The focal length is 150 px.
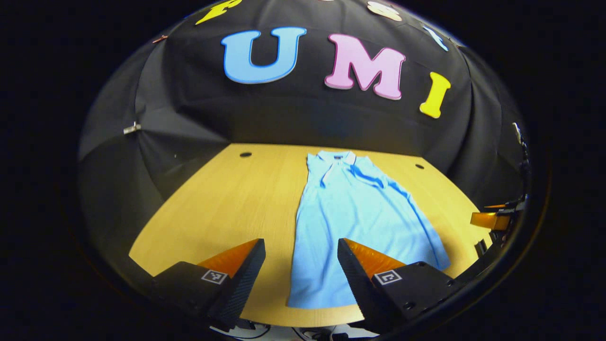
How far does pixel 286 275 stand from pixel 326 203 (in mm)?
219

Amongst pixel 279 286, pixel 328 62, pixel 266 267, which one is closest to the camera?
pixel 279 286

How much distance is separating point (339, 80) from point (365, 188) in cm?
45.2

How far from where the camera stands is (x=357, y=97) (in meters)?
0.513

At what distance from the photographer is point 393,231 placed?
281 millimetres

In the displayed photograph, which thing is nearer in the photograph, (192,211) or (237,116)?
(192,211)

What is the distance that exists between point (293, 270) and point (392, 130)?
71.2 cm

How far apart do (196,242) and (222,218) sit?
0.099 m

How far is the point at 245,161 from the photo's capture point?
0.565m

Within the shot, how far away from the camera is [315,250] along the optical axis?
252 millimetres

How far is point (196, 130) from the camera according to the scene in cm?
57.2

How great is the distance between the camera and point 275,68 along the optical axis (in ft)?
1.393

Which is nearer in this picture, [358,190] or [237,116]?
[358,190]

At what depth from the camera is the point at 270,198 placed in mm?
386

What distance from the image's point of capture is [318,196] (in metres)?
0.392

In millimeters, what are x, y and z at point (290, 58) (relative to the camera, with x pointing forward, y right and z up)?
(399, -55, 475)

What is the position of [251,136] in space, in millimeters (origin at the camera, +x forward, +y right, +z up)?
(679, -260, 204)
